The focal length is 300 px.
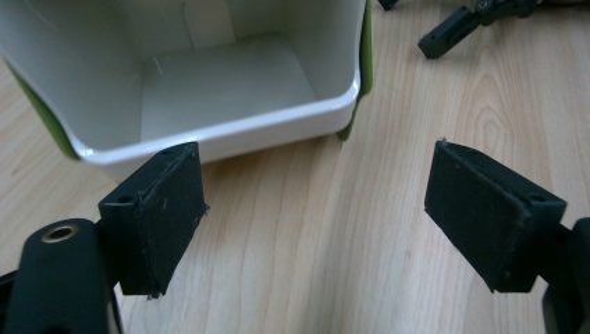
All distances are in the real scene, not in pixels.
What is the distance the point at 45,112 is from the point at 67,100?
1.2cm

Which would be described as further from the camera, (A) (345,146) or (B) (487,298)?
(A) (345,146)

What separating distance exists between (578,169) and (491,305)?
11.4cm

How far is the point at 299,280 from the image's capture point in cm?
15.6

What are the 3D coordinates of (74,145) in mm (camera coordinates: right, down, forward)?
(-94, -9, 128)

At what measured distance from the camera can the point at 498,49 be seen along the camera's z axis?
25.5cm

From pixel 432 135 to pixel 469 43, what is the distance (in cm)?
11.8

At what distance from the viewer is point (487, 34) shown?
0.877 feet

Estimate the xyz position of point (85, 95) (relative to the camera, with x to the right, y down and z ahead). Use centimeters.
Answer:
(-10.3, -3.5, 14.8)

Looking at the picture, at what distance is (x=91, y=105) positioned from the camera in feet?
0.49

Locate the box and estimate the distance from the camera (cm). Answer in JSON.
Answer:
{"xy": [224, 84], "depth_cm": 22.8}

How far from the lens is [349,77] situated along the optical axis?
151mm

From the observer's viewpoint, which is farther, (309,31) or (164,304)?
(309,31)

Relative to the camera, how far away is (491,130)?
207 millimetres

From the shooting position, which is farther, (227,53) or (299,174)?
(227,53)

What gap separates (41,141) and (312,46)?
0.675 ft

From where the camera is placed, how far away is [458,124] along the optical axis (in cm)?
21.1

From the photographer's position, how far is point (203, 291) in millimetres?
154
